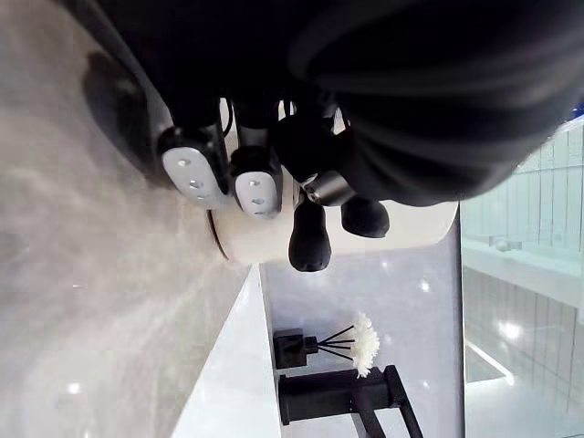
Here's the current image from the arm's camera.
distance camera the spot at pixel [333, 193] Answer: 8.6 cm
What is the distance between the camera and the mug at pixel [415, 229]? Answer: 15.3 cm
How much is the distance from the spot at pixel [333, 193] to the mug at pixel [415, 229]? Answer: 8.7 cm
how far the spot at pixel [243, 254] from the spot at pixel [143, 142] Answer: 8.3 cm
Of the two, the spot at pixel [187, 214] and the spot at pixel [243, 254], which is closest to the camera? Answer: The spot at pixel [187, 214]
